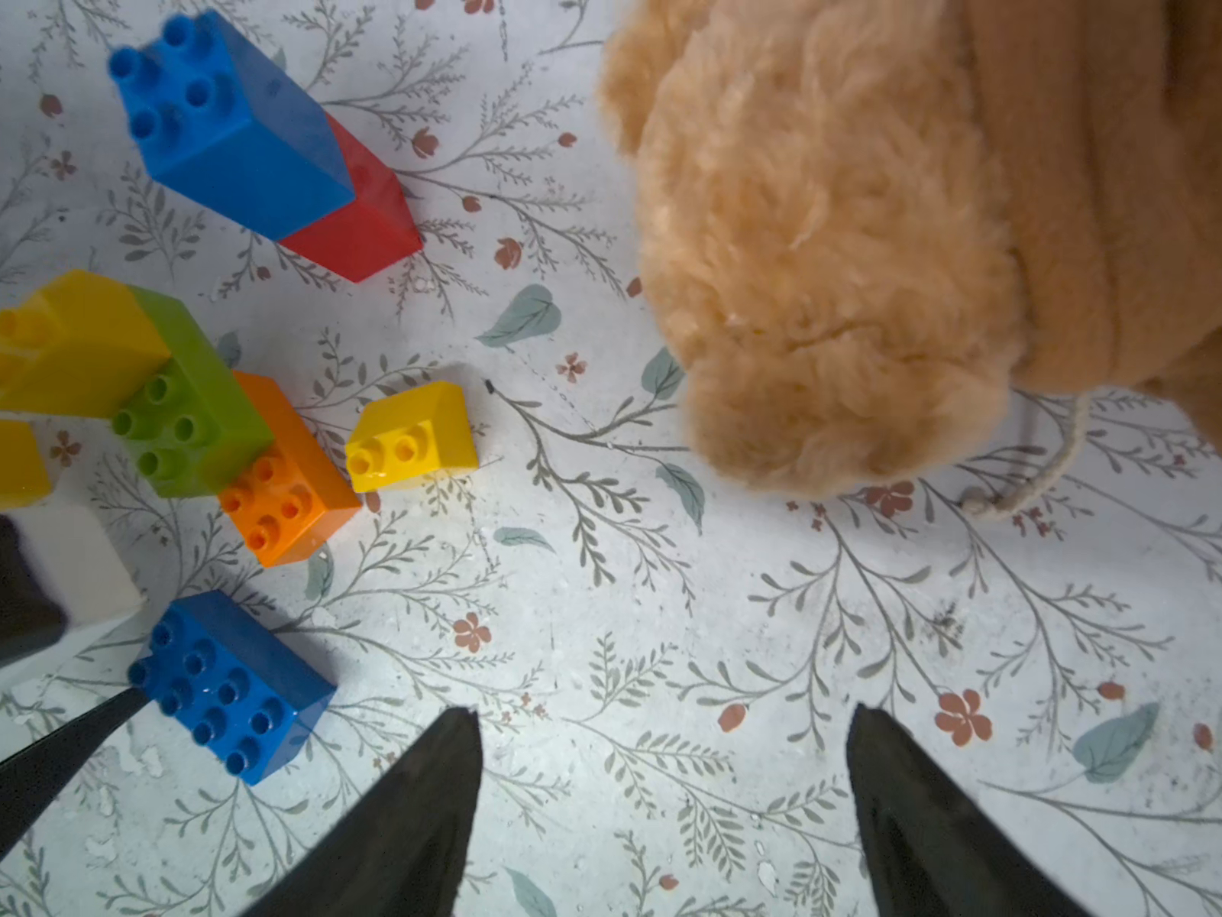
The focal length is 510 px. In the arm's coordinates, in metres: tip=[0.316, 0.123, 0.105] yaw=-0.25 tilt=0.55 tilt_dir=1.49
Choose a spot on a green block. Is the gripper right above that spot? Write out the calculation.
Green block: at (192, 429)
Spot straight below the gripper: (695, 619)
Gap right in the picture ≈ -0.165 m
Gap up in the picture ≈ 0.060 m
Picture right, in the arm's axes = (cos(yaw), sin(yaw)) = (cos(-0.25), sin(-0.25)) = (0.969, -0.247)
Picture up, in the arm's axes = (-sin(yaw), cos(yaw)) = (0.247, 0.969)
Move = gap right × picture right + gap up × picture up = -0.165 × (0.969, -0.247) + 0.060 × (0.247, 0.969) = (-0.145, 0.099) m
Goal = tip + move = (0.316, 0.123) + (-0.145, 0.099) = (0.171, 0.222) m
Length of the move = √((-0.145)² + 0.099²) = 0.176 m
Lined up (within 0.02 m)? 0.176 ≥ 0.02, so no
